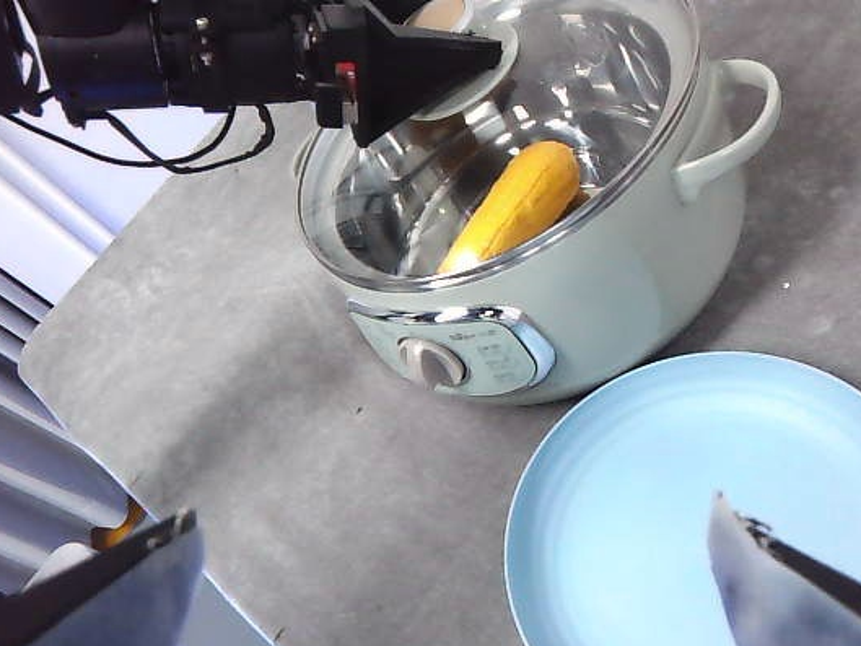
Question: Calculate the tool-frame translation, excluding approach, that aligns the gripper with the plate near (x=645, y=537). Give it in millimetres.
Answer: Right: 95 mm, down: 137 mm.

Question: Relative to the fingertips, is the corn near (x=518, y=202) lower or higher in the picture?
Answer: Higher.

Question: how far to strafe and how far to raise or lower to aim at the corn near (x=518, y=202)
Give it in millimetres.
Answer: Right: 34 mm, up: 18 mm.

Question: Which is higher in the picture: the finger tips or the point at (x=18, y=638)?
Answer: The finger tips.

